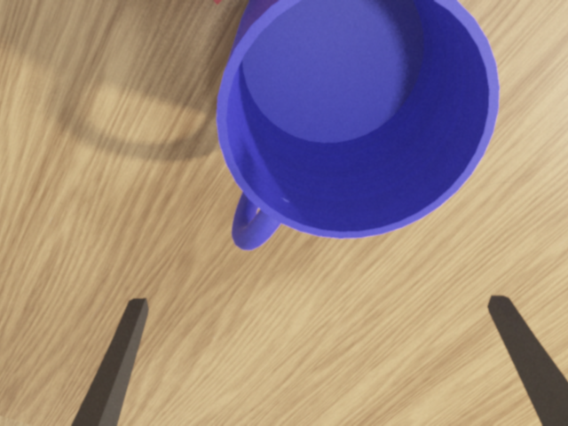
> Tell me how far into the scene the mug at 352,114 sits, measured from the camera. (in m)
Approximately 0.223m
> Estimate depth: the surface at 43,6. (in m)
Approximately 0.199m
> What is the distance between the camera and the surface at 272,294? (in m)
Approximately 0.293m
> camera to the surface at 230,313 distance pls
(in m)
Approximately 0.303m
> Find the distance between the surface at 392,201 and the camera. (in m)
Approximately 0.176m
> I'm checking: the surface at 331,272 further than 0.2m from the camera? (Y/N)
Y
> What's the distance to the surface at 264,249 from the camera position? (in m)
Approximately 0.273m
